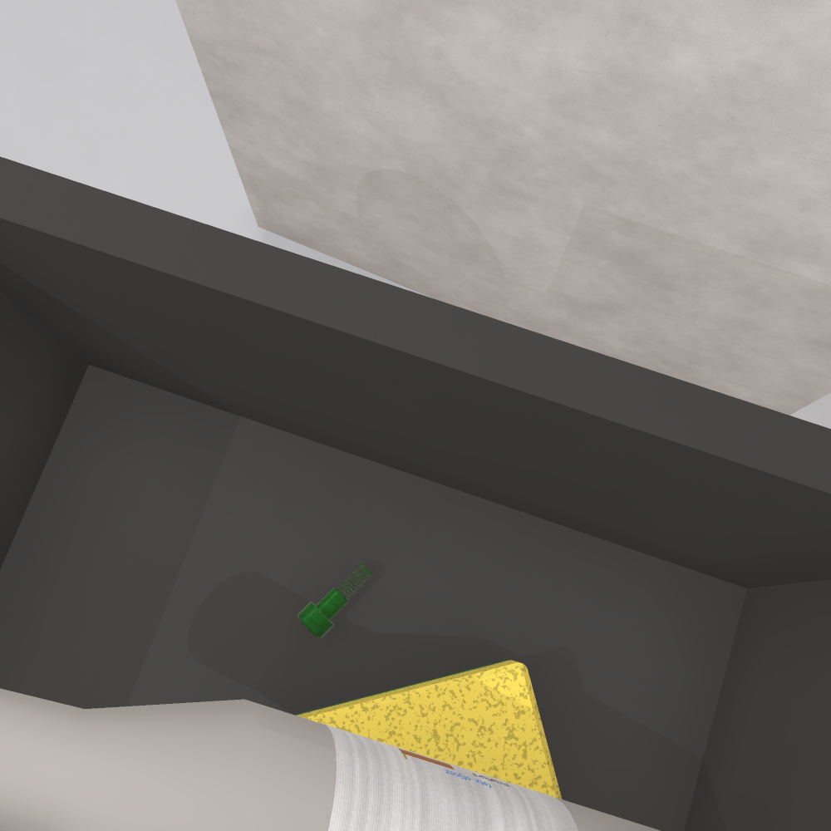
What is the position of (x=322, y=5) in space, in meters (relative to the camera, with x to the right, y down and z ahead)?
(-0.067, -0.295, 0.686)

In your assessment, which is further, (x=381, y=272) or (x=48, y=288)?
(x=381, y=272)

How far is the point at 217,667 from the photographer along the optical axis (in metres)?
0.356

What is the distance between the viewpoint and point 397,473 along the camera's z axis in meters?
0.373

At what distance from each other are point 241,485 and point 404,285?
2.723ft

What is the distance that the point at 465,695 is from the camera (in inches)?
12.71

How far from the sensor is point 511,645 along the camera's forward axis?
0.359m

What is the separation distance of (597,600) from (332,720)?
11.1 cm

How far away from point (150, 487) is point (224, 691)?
3.27 inches

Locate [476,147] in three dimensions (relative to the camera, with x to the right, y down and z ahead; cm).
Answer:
(5.0, -22.1, 78.6)

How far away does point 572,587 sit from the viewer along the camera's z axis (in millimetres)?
364

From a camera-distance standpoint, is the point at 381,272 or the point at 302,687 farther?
the point at 381,272

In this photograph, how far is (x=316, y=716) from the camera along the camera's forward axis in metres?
0.322

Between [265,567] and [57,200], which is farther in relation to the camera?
[265,567]

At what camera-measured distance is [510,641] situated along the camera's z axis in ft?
1.180

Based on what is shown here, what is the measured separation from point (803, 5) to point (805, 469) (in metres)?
0.395

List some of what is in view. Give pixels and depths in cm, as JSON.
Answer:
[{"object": "bolt", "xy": [332, 602], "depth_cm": 35.2}]

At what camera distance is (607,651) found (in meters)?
0.359
